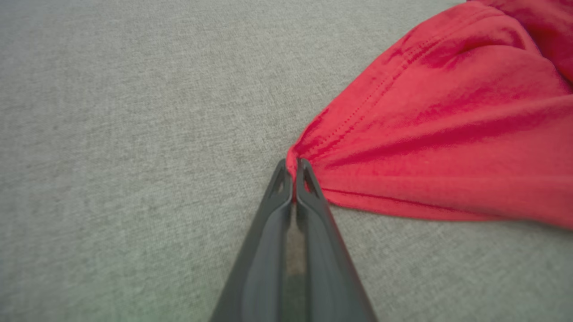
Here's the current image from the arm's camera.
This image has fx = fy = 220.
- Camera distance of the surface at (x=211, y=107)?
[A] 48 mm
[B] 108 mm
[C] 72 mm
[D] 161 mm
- B
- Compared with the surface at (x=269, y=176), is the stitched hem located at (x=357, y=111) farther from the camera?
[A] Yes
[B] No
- A
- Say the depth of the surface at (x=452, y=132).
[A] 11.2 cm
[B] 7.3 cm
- A
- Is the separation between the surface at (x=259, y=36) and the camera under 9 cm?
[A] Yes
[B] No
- B
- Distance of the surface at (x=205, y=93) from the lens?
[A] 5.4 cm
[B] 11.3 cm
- B
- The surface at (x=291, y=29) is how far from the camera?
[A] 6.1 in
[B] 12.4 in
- A
